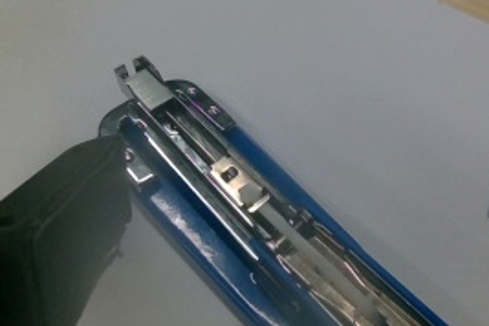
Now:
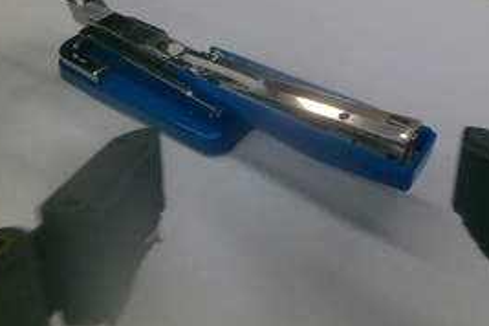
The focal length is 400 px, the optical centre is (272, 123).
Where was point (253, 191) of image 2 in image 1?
out of view
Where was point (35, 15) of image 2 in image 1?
[79, 38]
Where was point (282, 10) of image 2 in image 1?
[382, 89]
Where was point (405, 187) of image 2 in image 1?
out of view
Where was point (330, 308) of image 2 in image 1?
out of view
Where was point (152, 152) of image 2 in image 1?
on the gripper
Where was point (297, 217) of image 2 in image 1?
out of view
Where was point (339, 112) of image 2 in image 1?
out of view
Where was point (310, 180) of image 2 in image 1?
out of view
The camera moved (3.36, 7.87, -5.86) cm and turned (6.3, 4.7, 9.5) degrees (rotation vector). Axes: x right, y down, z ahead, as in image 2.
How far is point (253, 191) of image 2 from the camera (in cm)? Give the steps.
Match in image 1: out of view, so can't triangulate
Estimated depth ≈ 17.1 cm
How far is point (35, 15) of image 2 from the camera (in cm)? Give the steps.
Match in image 1: (79, 38)
Lens distortion: small
Corrected for the turn = (79, 38) rotated by (-6.3, -4.7, -9.5) degrees = (31, 117)
Disparity in y = 117 - 15 = 102 px
Pixels from centre = 117 - 123 = -6 px
Depth = (focal length × move down - pixels from centre × move ahead) / disparity = (400 × 7.87 - (-6) × (-5.86)) / 102 = (3148 - 35.16) / 102 = 3112.84 / 102 = 30.5 cm
